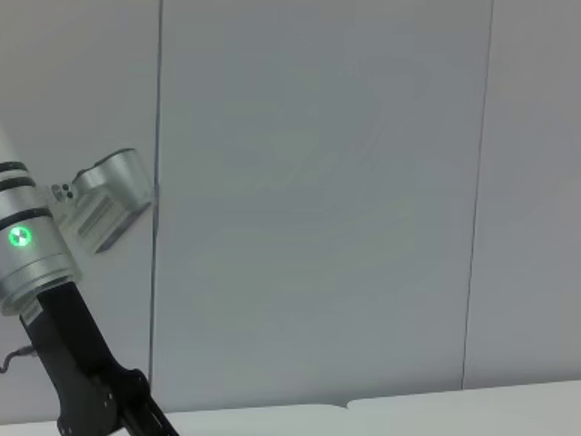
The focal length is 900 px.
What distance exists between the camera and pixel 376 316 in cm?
101.6

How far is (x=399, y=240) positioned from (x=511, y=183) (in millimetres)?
168

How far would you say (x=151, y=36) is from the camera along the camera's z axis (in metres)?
0.863

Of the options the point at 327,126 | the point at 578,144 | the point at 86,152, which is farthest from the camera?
the point at 578,144

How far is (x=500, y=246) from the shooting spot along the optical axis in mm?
1096

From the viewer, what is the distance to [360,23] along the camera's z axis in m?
0.973

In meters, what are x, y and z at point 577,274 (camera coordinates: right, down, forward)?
(0.355, 0.072, 1.158)

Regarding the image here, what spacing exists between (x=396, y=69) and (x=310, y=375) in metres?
0.343

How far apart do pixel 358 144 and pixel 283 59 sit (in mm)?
126

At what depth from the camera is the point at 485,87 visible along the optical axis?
3.486 feet

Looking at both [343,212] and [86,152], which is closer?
[86,152]

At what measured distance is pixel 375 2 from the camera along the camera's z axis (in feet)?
3.215

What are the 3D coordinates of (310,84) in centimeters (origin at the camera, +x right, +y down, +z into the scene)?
(2.0, -13.7, 95.0)

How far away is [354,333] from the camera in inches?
39.50

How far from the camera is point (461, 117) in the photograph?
1.050 meters

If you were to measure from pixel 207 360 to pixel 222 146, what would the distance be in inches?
8.57

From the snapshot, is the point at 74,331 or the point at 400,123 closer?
the point at 74,331
